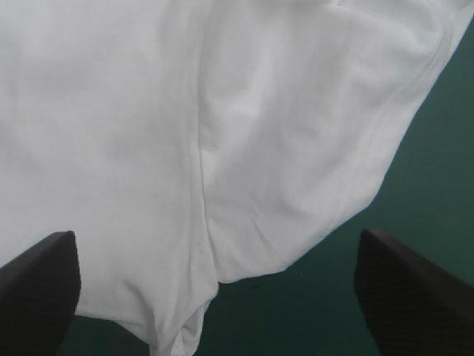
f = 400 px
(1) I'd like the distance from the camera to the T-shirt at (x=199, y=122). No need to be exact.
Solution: 8 in
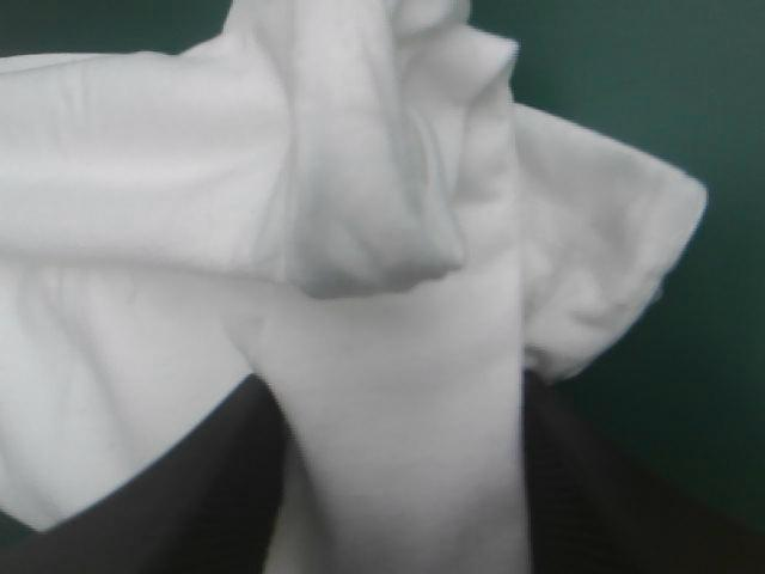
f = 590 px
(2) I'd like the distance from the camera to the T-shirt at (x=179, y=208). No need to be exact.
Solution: 5 in
